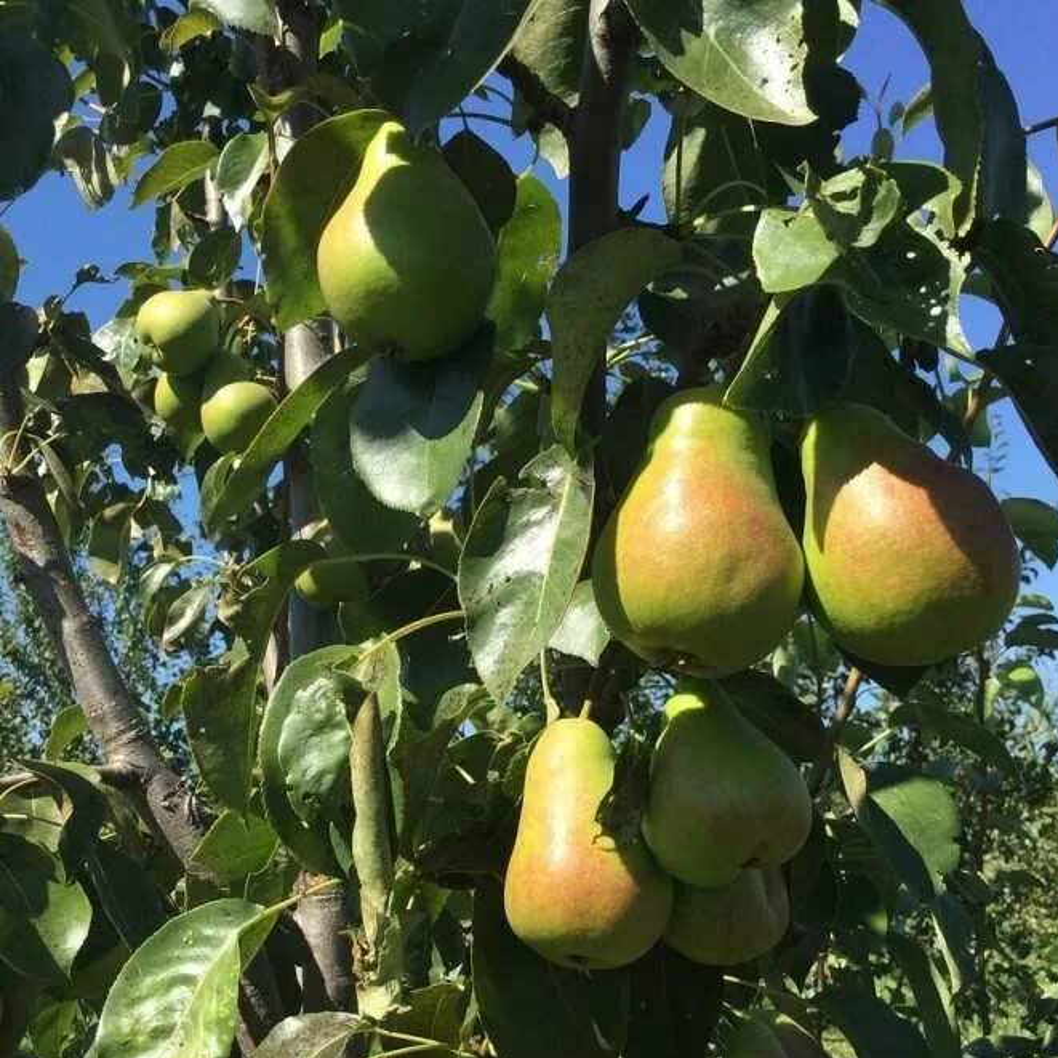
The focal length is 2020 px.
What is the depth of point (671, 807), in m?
0.727
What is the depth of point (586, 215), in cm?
77.4
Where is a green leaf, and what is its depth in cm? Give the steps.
Position in the image: (522, 565)
Opposite edges: (487, 687), (561, 447)
Apparent size = sqrt((561 - 487)^2 + (687 - 447)^2) = 251 px
True size: about 9.0 cm
Distance from the camera = focal length * true size / apparent size = 2020 * 9.0 / 251 = 72.4 cm
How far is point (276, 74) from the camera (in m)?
1.061
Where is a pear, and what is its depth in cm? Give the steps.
Position in the image: (698, 545)
Opposite edges: (695, 673), (708, 388)
Apparent size = sqrt((708 - 695)^2 + (673 - 388)^2) = 285 px
True size: about 9.7 cm
Distance from the camera = focal length * true size / apparent size = 2020 * 9.7 / 285 = 68.8 cm
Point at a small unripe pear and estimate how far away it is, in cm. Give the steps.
Position in the image: (407, 253)
Opposite edges: (397, 124), (415, 359)
Apparent size = sqrt((415 - 397)^2 + (359 - 124)^2) = 236 px
True size: about 8.7 cm
Distance from the camera = focal length * true size / apparent size = 2020 * 8.7 / 236 = 74.5 cm
